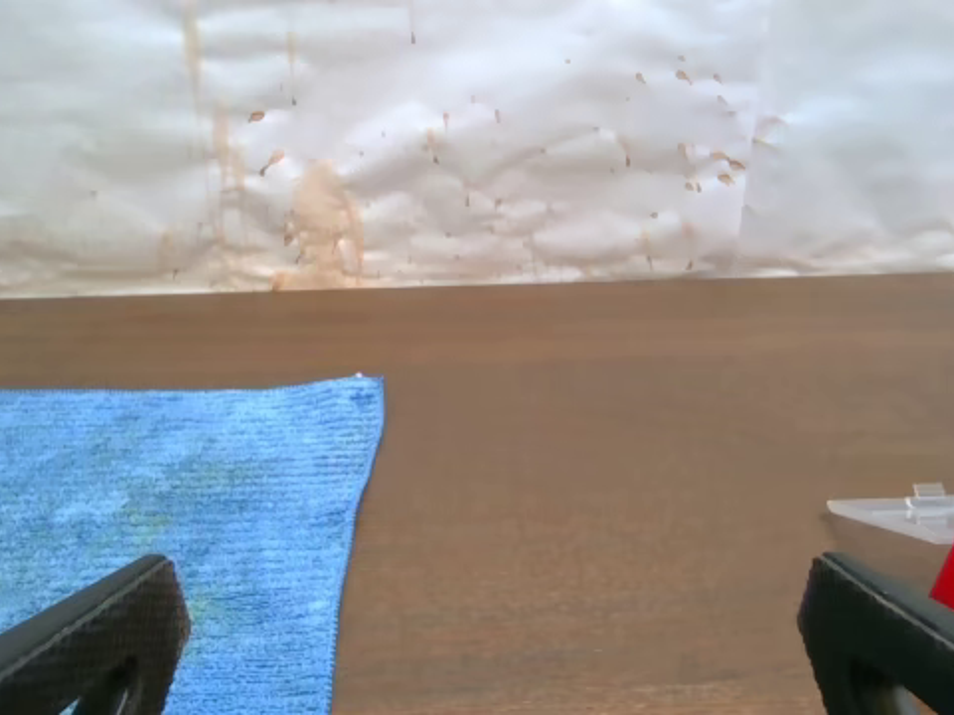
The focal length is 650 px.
Query: Give me the fingertip distance to the cloth near column 64, row 479. I need it in centimeters.
Result: 37.2 centimeters
